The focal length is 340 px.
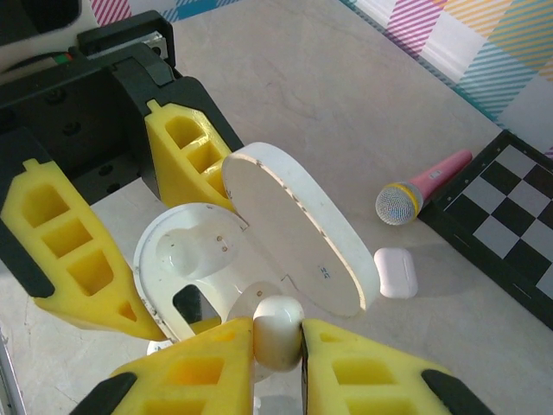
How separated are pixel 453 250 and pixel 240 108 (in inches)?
13.97

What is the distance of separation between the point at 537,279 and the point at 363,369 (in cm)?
40.2

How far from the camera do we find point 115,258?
3.89 inches

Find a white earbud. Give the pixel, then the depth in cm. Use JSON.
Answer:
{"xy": [277, 334], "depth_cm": 8.7}

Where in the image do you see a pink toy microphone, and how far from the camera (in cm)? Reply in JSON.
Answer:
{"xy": [416, 191], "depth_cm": 40.7}

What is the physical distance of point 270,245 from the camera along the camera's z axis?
0.370 ft

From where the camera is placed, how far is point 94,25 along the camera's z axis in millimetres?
122

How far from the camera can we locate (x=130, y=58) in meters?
0.120

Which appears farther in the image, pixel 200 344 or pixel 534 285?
pixel 534 285

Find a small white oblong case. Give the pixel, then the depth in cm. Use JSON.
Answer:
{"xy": [397, 272], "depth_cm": 38.1}

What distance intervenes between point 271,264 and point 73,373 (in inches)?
12.97

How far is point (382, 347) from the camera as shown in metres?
0.072

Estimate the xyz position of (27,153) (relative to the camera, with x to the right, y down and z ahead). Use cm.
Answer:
(-7.0, -1.6, 9.6)

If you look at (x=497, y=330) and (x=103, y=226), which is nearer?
(x=103, y=226)

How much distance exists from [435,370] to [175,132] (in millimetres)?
102

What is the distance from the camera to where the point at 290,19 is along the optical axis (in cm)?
63.5

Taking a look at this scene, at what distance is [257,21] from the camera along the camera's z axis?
626 mm

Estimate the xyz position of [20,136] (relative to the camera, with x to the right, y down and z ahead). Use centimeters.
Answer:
(-7.4, -2.1, 9.8)

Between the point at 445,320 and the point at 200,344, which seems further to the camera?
the point at 445,320

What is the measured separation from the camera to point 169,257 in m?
0.101
